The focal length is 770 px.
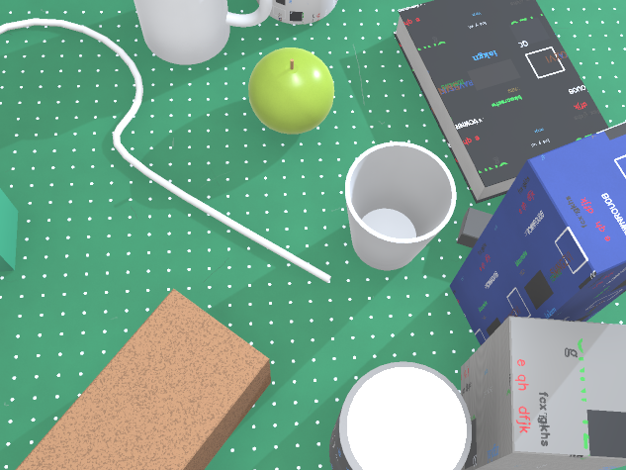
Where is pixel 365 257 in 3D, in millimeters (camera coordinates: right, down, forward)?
(38, 17, 556)

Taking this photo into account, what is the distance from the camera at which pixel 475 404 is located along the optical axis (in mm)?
488

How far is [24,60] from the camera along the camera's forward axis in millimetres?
626

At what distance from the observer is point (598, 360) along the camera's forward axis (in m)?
0.414

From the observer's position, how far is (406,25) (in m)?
0.618

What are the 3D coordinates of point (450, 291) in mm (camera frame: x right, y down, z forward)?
(102, 42, 564)

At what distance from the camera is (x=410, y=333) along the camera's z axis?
0.550m

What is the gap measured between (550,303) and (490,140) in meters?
0.198

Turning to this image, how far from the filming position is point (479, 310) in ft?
1.719

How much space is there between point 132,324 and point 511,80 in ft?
1.130

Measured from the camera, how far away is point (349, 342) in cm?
54.7

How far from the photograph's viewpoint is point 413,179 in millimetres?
543

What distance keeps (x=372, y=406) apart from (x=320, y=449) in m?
0.113

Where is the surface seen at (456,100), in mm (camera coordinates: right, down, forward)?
(112, -105, 593)

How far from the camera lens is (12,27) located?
2.078ft

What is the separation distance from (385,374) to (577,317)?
0.470ft
